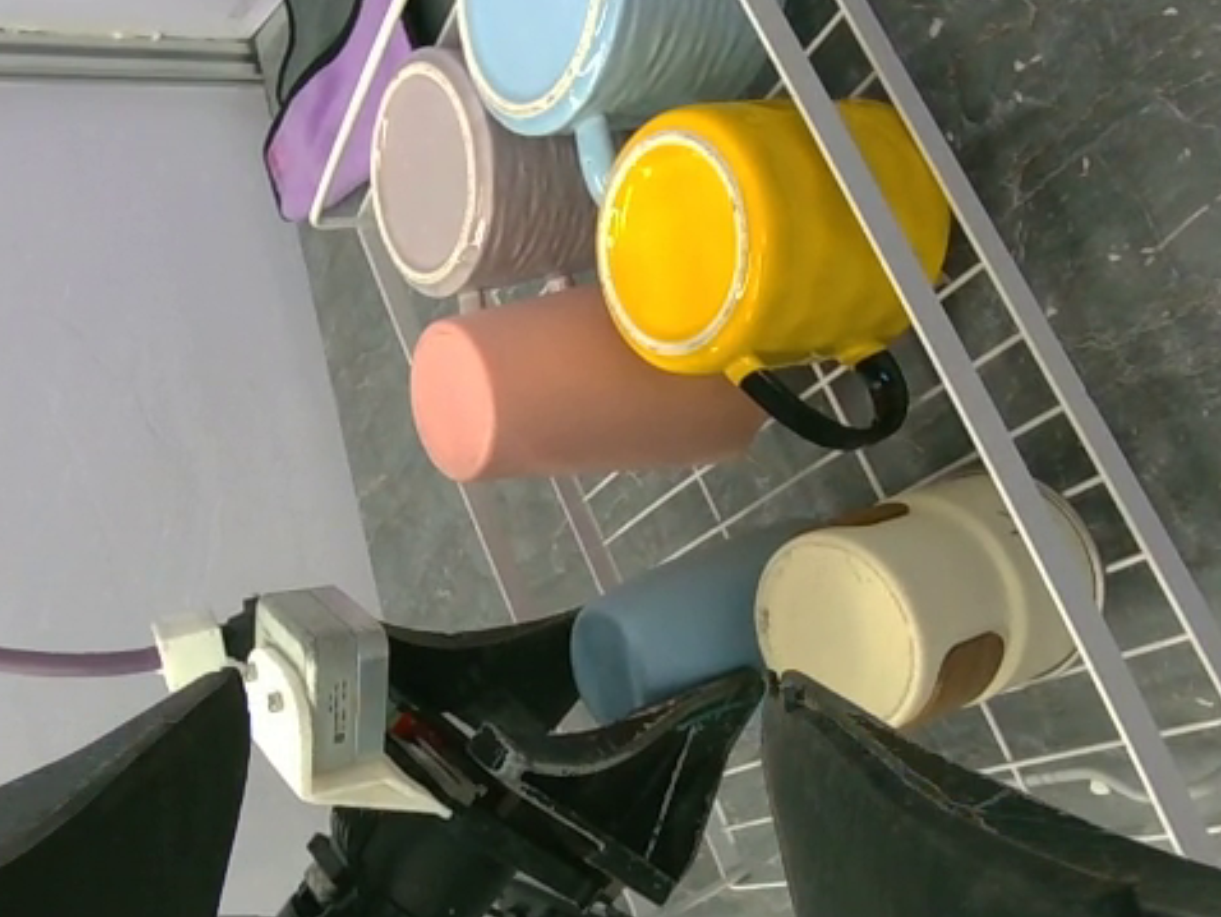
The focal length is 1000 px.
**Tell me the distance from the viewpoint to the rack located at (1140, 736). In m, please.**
about 0.254 m

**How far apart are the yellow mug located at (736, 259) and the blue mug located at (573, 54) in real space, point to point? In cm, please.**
about 10.2 cm

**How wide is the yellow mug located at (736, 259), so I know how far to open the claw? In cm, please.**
about 7.9 cm

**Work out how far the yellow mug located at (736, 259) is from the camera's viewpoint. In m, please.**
about 0.295 m

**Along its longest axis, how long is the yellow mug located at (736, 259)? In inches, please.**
about 4.6 in

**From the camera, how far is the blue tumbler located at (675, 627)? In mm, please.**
about 348 mm

